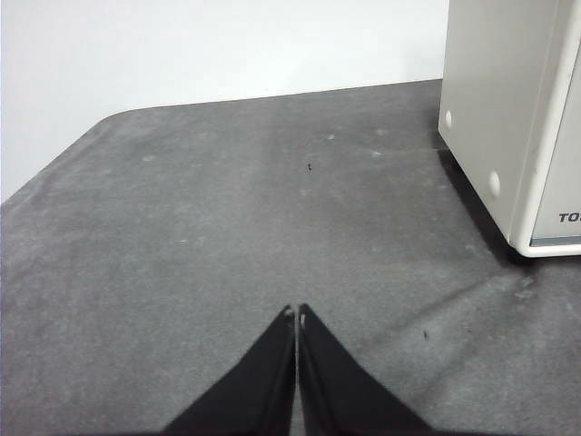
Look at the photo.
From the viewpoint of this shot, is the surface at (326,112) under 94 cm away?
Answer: Yes.
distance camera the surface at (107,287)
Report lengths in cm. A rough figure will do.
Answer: 32
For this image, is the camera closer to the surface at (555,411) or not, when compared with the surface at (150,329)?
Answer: Yes.
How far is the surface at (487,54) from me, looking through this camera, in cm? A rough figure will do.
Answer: 29
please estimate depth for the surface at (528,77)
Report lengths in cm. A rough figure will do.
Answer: 23
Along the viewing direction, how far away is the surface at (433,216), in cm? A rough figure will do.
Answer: 36
